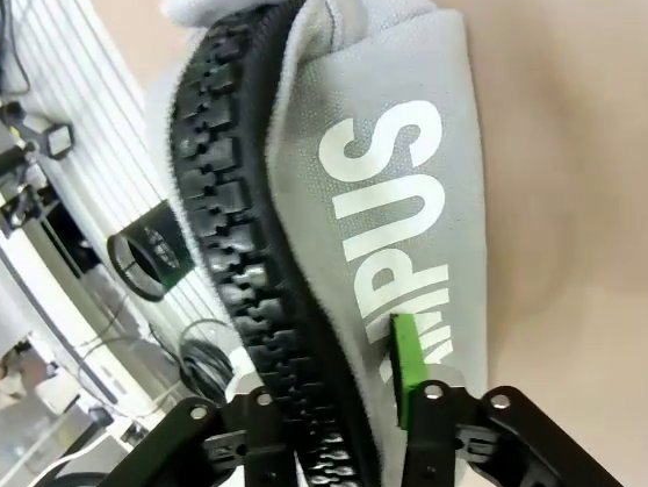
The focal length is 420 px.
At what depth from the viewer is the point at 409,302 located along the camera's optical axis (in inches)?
5.53

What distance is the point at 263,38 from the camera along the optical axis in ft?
0.248

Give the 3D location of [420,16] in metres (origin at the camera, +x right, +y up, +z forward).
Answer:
(0.026, 0.061, 0.100)

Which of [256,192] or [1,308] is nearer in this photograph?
[256,192]

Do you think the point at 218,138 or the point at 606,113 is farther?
the point at 606,113

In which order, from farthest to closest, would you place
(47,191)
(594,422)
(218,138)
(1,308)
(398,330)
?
(1,308)
(47,191)
(594,422)
(398,330)
(218,138)

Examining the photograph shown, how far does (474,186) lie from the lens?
13.0cm

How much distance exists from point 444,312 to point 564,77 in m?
0.091

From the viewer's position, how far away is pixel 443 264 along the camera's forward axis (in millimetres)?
139

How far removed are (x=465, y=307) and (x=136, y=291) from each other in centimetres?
36.7

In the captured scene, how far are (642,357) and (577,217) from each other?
0.075m

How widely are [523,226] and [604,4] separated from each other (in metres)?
0.081

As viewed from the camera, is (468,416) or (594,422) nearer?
(468,416)

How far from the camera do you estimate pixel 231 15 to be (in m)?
0.082

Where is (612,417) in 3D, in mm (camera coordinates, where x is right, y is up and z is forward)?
(141, -86, 160)

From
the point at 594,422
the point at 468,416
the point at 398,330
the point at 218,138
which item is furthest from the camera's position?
the point at 594,422

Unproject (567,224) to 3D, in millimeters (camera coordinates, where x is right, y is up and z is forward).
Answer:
(85, 6, 130)

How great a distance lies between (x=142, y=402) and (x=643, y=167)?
74.7cm

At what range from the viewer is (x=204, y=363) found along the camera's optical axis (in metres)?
0.631

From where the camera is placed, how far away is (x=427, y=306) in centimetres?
14.4

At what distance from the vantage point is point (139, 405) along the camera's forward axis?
651 millimetres

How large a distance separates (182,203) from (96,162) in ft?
1.678

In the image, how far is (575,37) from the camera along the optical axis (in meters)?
0.098
